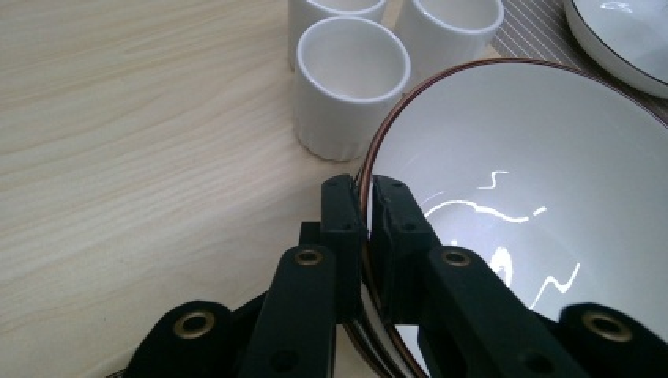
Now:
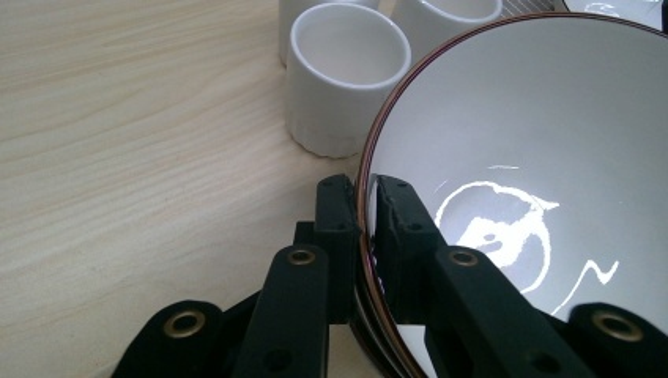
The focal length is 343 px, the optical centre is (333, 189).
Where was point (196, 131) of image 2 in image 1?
[211, 134]
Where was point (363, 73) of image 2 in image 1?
[367, 81]
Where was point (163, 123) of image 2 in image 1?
[180, 127]
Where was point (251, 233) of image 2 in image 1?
[260, 231]
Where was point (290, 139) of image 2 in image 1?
[298, 142]
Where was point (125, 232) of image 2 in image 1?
[148, 228]
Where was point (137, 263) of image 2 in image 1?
[159, 257]
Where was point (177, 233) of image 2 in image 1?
[194, 230]
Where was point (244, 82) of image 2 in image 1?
[256, 87]
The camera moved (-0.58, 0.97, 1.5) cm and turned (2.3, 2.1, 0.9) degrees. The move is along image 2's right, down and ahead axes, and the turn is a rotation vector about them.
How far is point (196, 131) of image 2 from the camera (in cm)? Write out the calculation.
Match in image 1: (211, 134)
Lens distortion: small
Without the rotation = (211, 134) rotated by (-2.3, -2.1, -0.9) degrees = (197, 149)
Shift in y = 149 − 131 = 18 px
Pixels from centre = 149 − 189 = -40 px
Depth = (focal length × move down − pixels from centre × move ahead) ÷ shift = (343 × 0.97 − (-40) × 1.5) ÷ 18 = (332.71 − (-60)) ÷ 18 = 392.71 ÷ 18 = 21.8 cm
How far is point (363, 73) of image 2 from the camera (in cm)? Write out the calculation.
Match in image 1: (367, 81)
Lens distortion: small
Without the rotation = (367, 81) rotated by (-2.3, -2.1, -0.9) degrees = (352, 96)
Shift in y = 96 − 73 = 23 px
Pixels from centre = 96 − 189 = -93 px
Depth = (focal length × move down − pixels from centre × move ahead) ÷ shift = (343 × 0.97 − (-93) × 1.5) ÷ 23 = (332.71 − (-139.5)) ÷ 23 = 472.21 ÷ 23 = 20.5 cm
